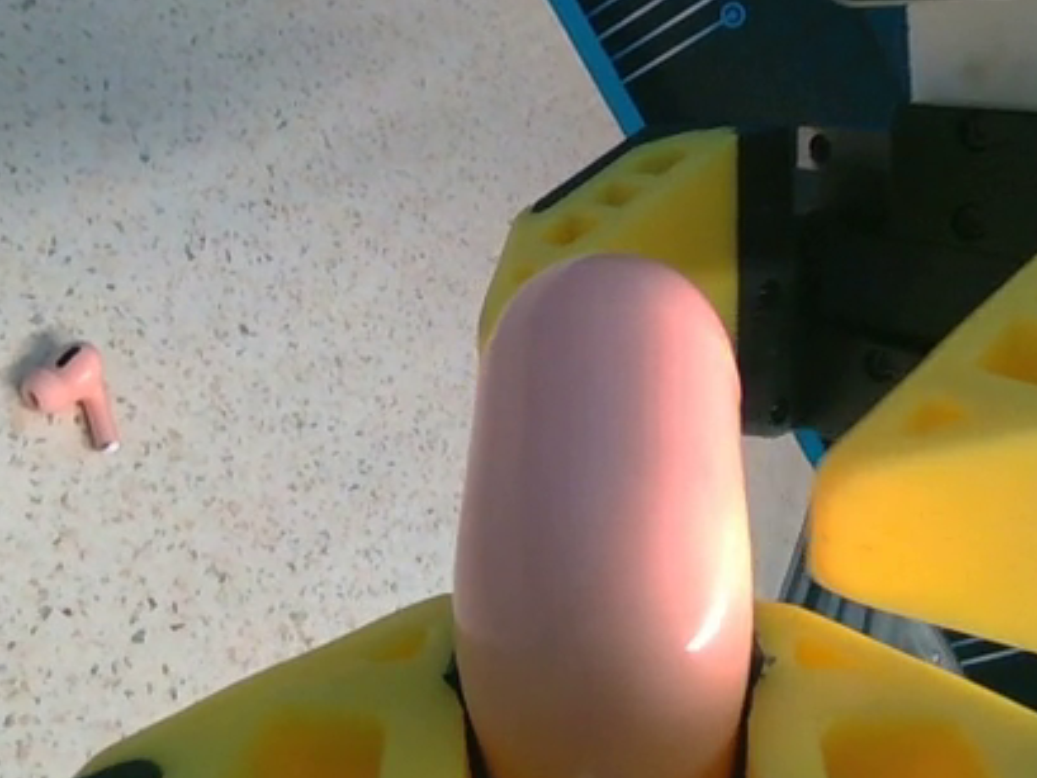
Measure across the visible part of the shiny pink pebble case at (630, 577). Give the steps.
Actual size ≈ 2.0 cm
Edge pixels: (457, 570), (751, 583)
Size in the image = √((751 - 457)² + (583 - 570)²) = 294 px
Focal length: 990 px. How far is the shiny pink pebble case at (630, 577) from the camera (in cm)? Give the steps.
Depth = focal length · actual size / size in the image = 990 · 2.0 / 294 = 6.7 cm
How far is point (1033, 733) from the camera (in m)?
0.066
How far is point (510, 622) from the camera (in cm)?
6.3
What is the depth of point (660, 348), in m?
0.071
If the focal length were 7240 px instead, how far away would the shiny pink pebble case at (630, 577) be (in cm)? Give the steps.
Depth = focal length · actual size / size in the image = 7240 · 2.0 / 294 = 49.3 cm
